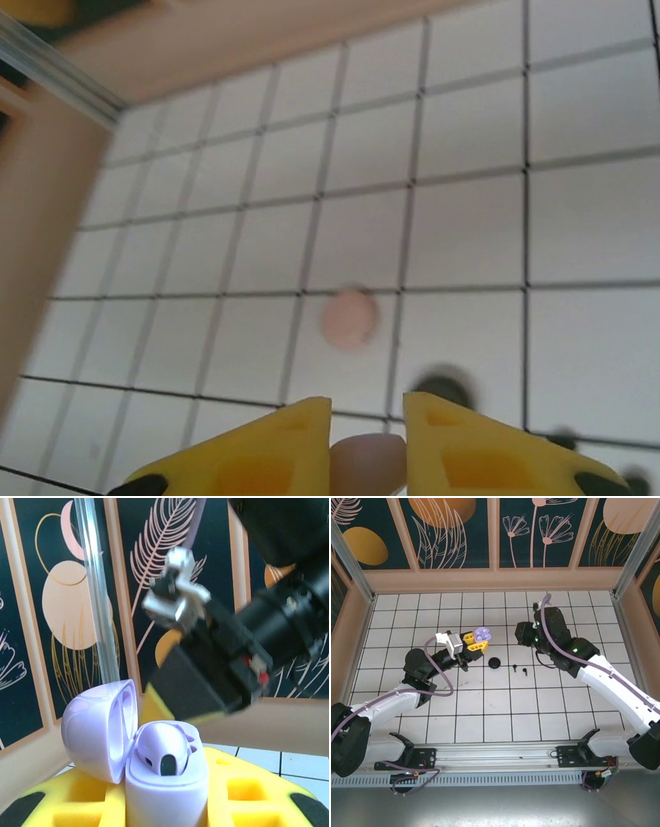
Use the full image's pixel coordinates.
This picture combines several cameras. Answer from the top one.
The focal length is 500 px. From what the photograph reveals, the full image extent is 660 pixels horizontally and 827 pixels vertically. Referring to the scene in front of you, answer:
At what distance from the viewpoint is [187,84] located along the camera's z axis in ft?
2.360

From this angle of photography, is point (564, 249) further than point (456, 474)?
Yes

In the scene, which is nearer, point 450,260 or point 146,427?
point 450,260

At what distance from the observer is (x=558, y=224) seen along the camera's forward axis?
0.361 m

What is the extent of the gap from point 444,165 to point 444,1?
0.203 m

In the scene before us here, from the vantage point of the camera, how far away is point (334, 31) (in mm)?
584

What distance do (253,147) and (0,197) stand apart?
1.226 ft

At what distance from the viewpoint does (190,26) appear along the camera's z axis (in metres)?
0.637

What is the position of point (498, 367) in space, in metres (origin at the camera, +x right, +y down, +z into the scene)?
(0.118, 0.083, 0.346)

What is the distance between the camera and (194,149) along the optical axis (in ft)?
2.112

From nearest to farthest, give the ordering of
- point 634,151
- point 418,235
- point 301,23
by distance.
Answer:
point 634,151 → point 418,235 → point 301,23

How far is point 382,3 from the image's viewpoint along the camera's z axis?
545mm

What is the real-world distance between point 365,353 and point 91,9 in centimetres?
56.3

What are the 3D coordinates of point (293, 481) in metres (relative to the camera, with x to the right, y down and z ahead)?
(-0.005, 0.029, 0.064)

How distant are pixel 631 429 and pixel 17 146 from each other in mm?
791

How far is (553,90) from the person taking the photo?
405mm

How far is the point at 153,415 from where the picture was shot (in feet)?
1.641
